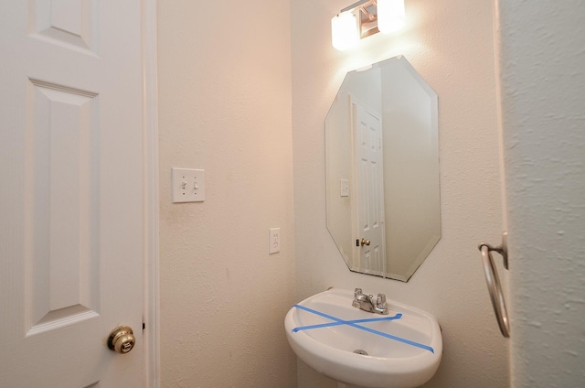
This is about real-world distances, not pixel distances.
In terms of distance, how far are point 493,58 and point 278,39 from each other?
0.93 metres

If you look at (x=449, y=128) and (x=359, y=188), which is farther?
(x=359, y=188)

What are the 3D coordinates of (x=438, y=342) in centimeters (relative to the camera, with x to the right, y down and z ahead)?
(46, 47, 75)

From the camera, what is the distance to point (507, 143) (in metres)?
0.24

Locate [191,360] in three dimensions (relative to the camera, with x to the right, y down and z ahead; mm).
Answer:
(-365, 599, 863)

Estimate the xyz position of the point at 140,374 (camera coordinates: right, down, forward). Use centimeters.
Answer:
(-46, 55, 72)

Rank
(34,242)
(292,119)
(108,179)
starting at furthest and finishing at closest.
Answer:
(292,119), (108,179), (34,242)

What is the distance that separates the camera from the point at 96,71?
26.5 inches

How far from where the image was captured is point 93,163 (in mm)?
663

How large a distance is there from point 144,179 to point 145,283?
0.33 meters

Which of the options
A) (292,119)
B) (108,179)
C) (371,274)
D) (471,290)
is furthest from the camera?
(292,119)

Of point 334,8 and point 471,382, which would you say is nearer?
point 471,382

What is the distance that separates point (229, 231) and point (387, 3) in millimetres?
1097

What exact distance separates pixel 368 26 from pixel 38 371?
5.06 ft

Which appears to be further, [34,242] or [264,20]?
[264,20]

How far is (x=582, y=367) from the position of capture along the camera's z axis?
20 centimetres

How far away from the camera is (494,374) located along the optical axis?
0.78 m

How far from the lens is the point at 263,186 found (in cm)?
115

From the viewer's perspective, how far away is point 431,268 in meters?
0.90

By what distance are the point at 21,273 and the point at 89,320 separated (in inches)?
7.8

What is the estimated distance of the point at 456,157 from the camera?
854 mm

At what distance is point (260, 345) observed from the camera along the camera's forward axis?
1.10 meters

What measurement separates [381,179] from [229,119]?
0.71 m
